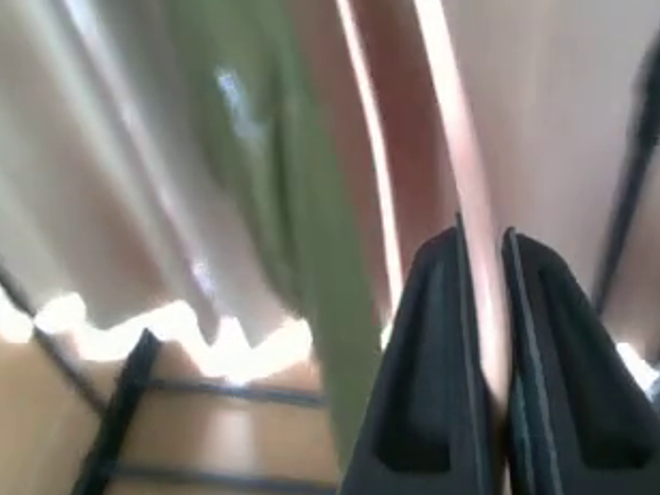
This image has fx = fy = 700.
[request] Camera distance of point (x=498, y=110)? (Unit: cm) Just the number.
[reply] 68.3
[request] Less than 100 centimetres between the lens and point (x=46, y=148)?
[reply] Yes
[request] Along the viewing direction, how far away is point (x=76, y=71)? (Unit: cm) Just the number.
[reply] 75.9
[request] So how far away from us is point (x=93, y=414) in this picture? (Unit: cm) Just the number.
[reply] 123.1
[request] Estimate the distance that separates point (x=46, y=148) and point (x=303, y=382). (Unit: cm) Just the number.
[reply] 55.5
